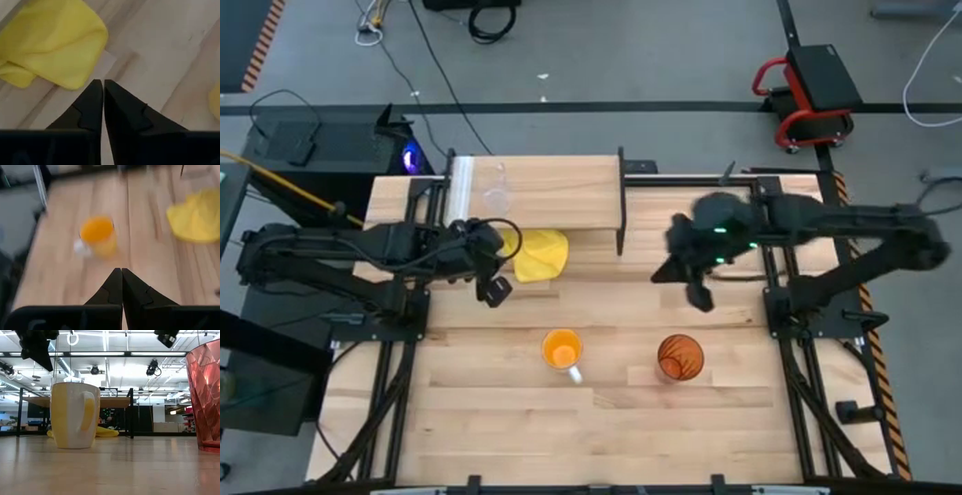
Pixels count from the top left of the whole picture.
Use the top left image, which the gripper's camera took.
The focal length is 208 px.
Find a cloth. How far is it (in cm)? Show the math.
Position in the image: (49, 45)
Edge pixels: (17, 87), (88, 5)
Apparent span = √((88 − 17)² + (87 − 5)²) = 108 px
True span ≈ 16.6 cm
Depth = focal length × true span / apparent span = 208 × 16.6 / 108 = 32.0 cm
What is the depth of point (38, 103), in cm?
30.4
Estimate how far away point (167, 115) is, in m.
0.29
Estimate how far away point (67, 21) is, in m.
0.32
